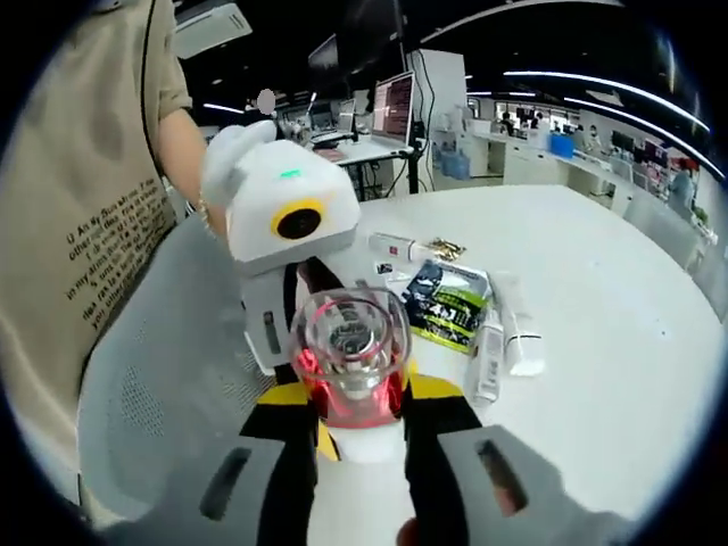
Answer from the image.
Input: What's the length of the vector from the point at (471, 256) to the point at (309, 203)?
Options: 4 centimeters | 36 centimeters | 17 centimeters | 8 centimeters
Output: 36 centimeters
Input: What's the depth to the point at (476, 203)?
Options: 84 centimeters | 121 centimeters | 41 centimeters | 59 centimeters
Output: 59 centimeters
Input: Let me know how far beyond the point at (309, 203) the point at (303, 278) sits along the viewing direction.
Options: 13 centimeters | 6 centimeters
Output: 6 centimeters
Input: Guess how far the point at (524, 180) is from the lens.
Options: 401 centimeters | 218 centimeters
Output: 218 centimeters
Input: please estimate depth for the point at (421, 317)
Options: 15 centimeters | 29 centimeters | 8 centimeters
Output: 29 centimeters
Input: Need depth of the point at (471, 256) from the camera.
Options: 39 centimeters | 68 centimeters
Output: 39 centimeters
Input: Find the real distance, not the image one, between the point at (524, 180) and the point at (476, 203).
Options: 242 centimeters | 163 centimeters
Output: 242 centimeters
